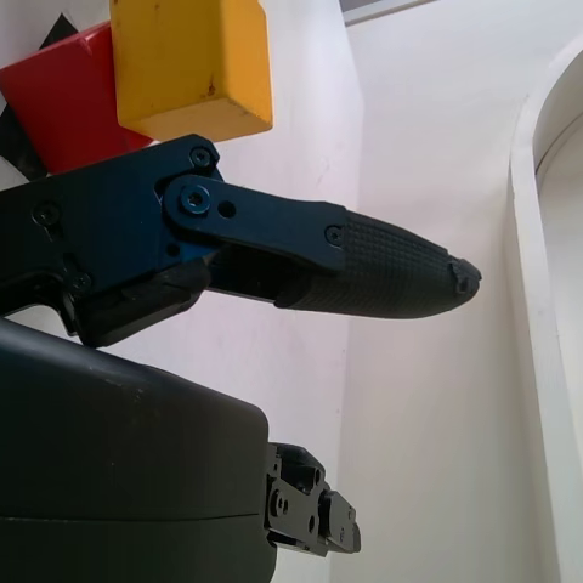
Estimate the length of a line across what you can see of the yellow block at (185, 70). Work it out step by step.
Actual size ≈ 5.8 cm
Edges: (115, 70), (269, 70)
Size in pixels = 269 - 115 = 154 px
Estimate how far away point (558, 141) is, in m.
0.803
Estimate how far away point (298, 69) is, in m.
0.513
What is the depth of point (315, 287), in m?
0.097
